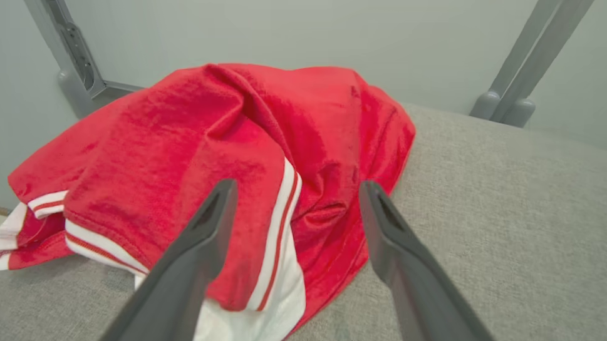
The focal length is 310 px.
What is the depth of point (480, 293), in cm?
19.0
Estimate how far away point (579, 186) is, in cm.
25.9
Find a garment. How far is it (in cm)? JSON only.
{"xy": [297, 132], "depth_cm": 19.1}
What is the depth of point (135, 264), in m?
0.160
